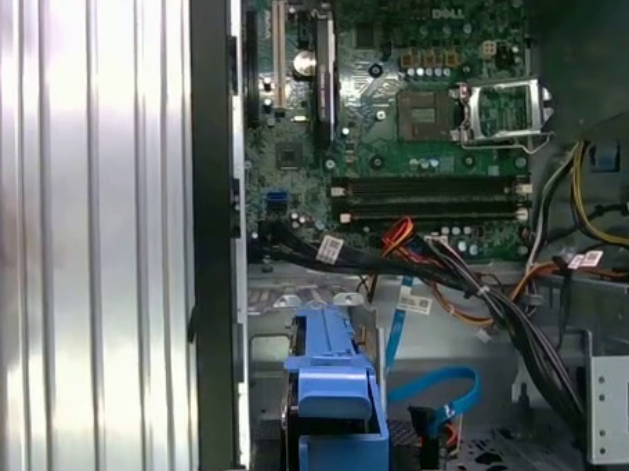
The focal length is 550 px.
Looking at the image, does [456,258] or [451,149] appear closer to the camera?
[456,258]

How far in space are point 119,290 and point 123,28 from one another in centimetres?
22.0

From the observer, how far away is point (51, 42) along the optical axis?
44.8 cm

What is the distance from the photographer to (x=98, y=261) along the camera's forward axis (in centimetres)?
45.2

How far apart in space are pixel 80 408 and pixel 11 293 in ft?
0.367

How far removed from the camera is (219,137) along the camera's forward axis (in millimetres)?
283

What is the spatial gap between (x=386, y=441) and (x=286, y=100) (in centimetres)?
34.7

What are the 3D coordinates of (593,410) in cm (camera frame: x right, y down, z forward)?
(15.6, 9.8, 30.9)

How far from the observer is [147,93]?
1.485 feet

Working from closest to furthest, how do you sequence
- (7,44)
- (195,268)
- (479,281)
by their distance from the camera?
(195,268) < (479,281) < (7,44)

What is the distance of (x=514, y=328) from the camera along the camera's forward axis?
1.239ft

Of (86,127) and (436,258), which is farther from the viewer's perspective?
(86,127)

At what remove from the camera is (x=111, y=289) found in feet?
1.478

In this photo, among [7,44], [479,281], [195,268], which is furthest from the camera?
[7,44]

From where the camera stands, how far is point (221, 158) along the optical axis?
283 mm

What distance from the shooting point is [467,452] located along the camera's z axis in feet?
1.419

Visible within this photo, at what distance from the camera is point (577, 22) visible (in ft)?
1.287

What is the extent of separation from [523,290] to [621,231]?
108 mm

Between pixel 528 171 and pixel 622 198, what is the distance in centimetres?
8.9

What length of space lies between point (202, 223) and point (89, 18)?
27.6cm

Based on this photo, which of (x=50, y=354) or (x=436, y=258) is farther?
(x=50, y=354)

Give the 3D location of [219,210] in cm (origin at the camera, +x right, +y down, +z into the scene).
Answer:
(-4.9, -1.3, 28.3)

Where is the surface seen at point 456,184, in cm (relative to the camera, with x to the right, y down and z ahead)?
(11.4, -4.1, 44.4)
